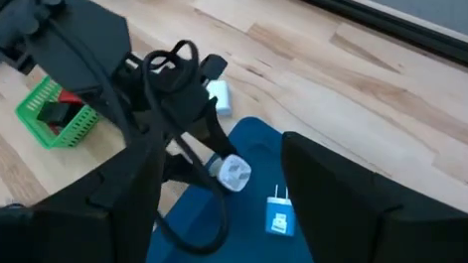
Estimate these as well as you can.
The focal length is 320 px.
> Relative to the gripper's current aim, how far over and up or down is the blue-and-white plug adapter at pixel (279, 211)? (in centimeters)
right: 8.9 and down: 20.7
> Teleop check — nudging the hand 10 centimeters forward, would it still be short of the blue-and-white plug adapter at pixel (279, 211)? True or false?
True.
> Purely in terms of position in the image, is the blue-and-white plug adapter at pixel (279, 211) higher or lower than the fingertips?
Lower.
